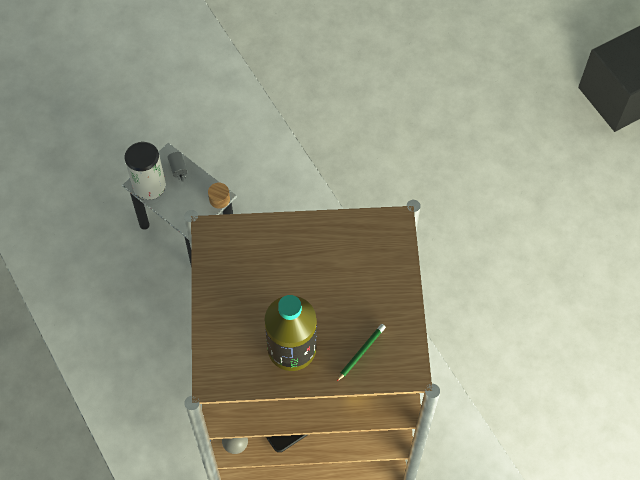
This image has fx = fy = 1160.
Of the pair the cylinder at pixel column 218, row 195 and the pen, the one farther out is the cylinder.
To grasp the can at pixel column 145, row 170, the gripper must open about six centimetres.
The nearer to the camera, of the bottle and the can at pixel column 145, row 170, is the bottle.
